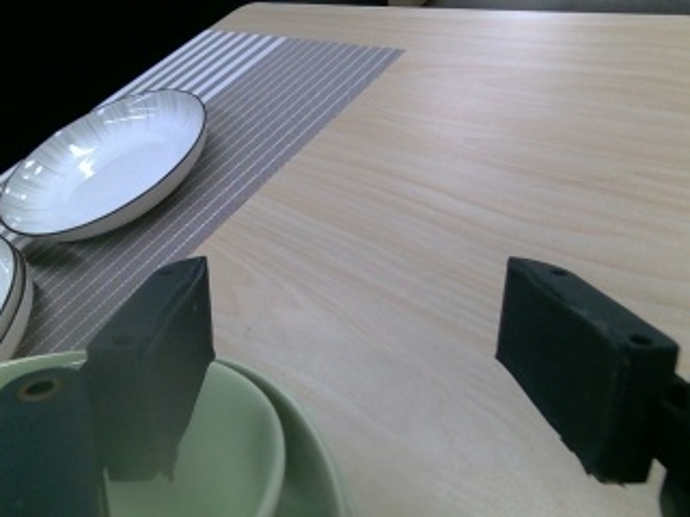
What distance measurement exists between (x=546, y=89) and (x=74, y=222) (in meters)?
0.370

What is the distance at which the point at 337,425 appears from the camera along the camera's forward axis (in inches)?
8.27

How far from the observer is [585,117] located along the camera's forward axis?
307 millimetres

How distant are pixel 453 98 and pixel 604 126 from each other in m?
0.104

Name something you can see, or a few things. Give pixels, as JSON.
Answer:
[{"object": "pale bowl", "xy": [225, 453]}]

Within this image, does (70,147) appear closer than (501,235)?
No

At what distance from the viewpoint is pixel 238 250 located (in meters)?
0.300

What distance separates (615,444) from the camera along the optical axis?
0.074m

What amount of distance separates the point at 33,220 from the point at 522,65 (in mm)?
400

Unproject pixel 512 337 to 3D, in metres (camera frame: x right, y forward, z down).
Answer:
(0.034, 0.097, 0.016)

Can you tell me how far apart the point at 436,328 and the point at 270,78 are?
32.2cm

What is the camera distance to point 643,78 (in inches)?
12.56

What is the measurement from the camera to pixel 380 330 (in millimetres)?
238

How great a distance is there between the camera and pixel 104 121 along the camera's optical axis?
42.7 centimetres

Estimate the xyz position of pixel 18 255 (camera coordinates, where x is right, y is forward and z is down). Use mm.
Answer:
(-212, 287, -2)

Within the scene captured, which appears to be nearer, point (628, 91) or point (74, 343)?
point (74, 343)

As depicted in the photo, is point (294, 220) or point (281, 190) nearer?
point (294, 220)

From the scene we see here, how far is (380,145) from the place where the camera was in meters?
0.337
